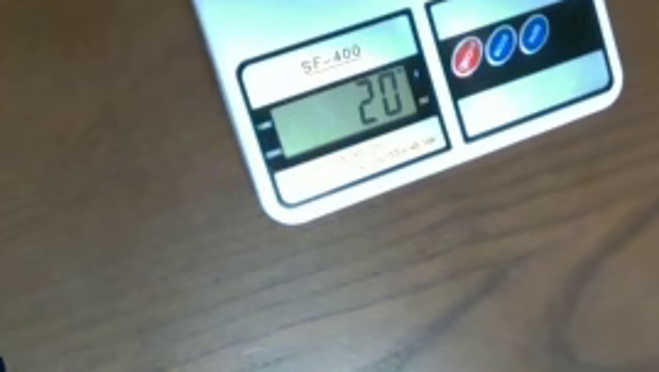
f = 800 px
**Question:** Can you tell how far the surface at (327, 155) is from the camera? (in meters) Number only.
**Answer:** 0.290

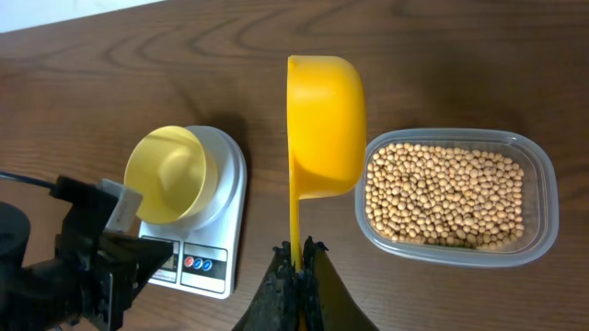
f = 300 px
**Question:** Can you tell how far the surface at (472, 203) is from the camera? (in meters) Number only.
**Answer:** 0.280

